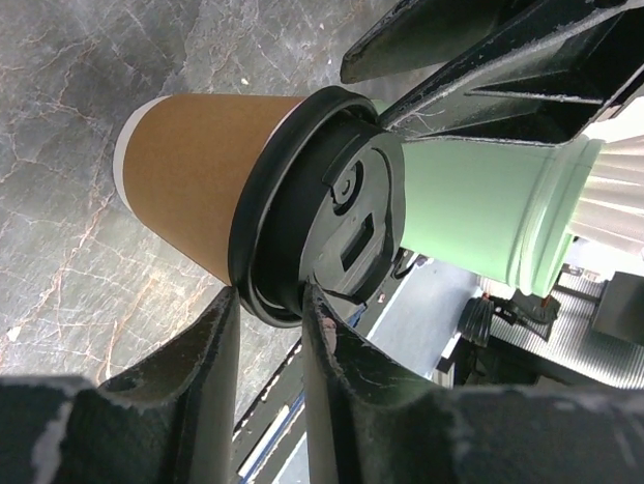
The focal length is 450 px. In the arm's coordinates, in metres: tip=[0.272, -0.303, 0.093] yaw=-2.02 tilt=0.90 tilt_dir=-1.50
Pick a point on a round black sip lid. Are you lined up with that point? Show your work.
Round black sip lid: at (316, 230)
Spot straight below the gripper: (267, 292)
Gap right in the image ≈ 0.006 m
Gap up in the image ≈ 0.026 m
Image right, in the arm's axes = (cos(yaw), sin(yaw)) = (cos(-2.02), sin(-2.02)) = (-0.434, -0.901)
Image up, in the arm's axes = (-sin(yaw), cos(yaw)) = (0.901, -0.434)
Move = gap right × image right + gap up × image up = 0.006 × (-0.434, -0.901) + 0.026 × (0.901, -0.434) = (0.021, -0.017) m
Goal = tip + move = (0.272, -0.303) + (0.021, -0.017) = (0.293, -0.320) m
Distance to move = √(0.021² + (-0.017)²) = 0.027 m
Lined up (within 0.02 m)? 0.027 ≥ 0.02, so no
